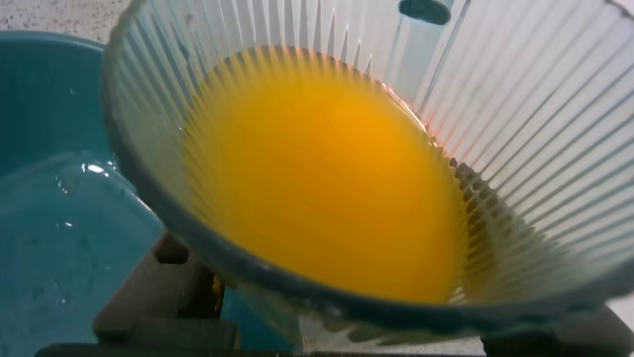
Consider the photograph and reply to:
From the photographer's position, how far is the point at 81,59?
16.8cm

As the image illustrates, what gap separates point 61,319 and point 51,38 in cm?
15.0

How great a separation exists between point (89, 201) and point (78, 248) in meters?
0.029

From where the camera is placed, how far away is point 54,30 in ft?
0.763

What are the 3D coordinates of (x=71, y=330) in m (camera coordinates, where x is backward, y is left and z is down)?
(-0.179, 0.136, 0.083)

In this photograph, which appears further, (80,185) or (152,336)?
(80,185)

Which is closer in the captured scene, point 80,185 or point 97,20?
point 80,185

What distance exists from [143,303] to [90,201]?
0.170m

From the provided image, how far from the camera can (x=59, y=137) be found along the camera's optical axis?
18.9cm

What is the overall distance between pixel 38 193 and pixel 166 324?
186 mm

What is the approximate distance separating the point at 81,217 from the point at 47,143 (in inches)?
1.88

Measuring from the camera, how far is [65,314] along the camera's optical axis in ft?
0.590

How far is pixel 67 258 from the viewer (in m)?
0.188

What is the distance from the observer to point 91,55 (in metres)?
0.168

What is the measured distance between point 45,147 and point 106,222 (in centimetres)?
5.6

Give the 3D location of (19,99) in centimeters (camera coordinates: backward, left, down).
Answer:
(-16.4, 15.2, -4.2)

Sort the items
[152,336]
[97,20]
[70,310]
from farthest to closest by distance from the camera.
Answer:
[97,20]
[70,310]
[152,336]

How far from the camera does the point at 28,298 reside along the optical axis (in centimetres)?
17.4

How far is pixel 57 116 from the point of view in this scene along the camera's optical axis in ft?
0.591

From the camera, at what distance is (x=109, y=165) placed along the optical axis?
8.22 inches

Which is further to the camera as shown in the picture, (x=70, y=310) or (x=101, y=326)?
(x=70, y=310)

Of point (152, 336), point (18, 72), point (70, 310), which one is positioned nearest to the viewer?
point (152, 336)

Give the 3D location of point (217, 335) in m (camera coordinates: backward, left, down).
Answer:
(-0.063, 0.019, 0.030)
